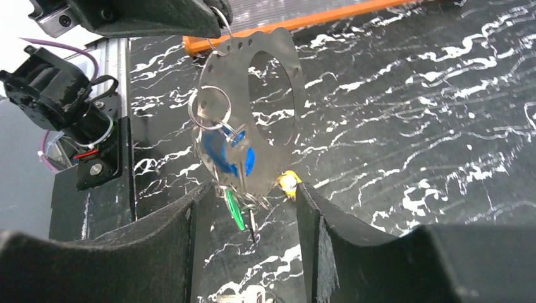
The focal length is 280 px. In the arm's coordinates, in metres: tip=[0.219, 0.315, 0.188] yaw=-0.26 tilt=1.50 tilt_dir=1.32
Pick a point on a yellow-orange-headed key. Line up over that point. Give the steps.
Yellow-orange-headed key: pixel (289, 183)
Where the gripper would land: (295, 264)
Error right in the picture: about 0.000 m
Error up in the picture: about 0.092 m
Picture right, in the arm's axes = (cos(yaw), sin(yaw)) = (cos(-0.26), sin(-0.26)) = (0.966, -0.257)
Picture up, in the arm's axes = (-sin(yaw), cos(yaw)) = (0.257, 0.966)
Move = error right * picture right + error up * picture up = 0.000 * (0.966, -0.257) + 0.092 * (0.257, 0.966) = (0.024, 0.089) m
New position = tip + move = (0.219, 0.315) + (0.024, 0.089) = (0.243, 0.404) m
Distance to move = sqrt(0.024^2 + 0.089^2) = 0.092 m
Lined up already (within 0.02 m)? 0.092 >= 0.02, so no
